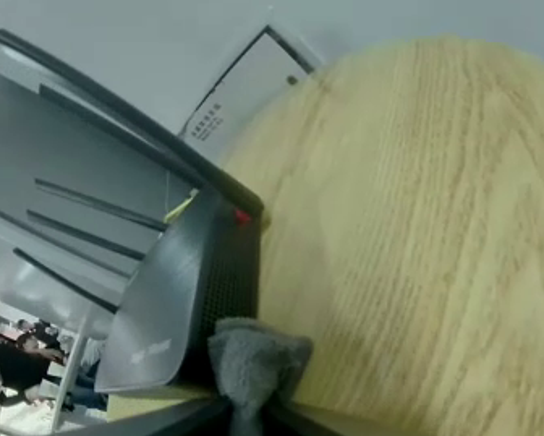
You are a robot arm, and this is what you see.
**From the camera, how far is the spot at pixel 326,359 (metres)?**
0.09

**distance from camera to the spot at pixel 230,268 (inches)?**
6

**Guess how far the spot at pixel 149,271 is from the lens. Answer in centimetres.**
21

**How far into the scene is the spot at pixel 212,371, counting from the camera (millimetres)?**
108

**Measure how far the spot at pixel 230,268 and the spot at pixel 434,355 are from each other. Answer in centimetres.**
12

